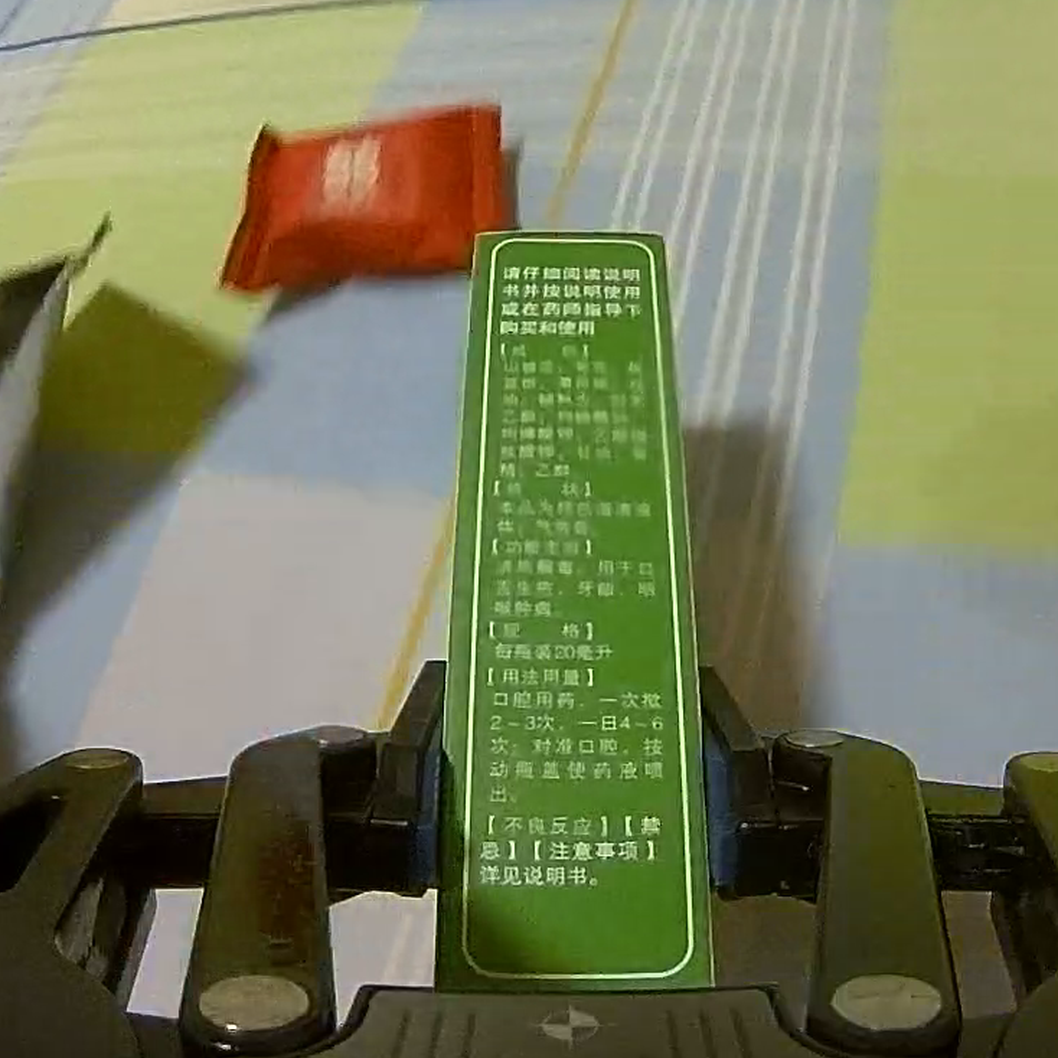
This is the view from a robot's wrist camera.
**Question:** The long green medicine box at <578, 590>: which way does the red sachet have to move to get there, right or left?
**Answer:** right

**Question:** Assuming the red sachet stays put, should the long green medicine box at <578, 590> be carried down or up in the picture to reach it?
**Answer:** up

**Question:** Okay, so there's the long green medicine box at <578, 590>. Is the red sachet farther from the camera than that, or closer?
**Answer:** farther

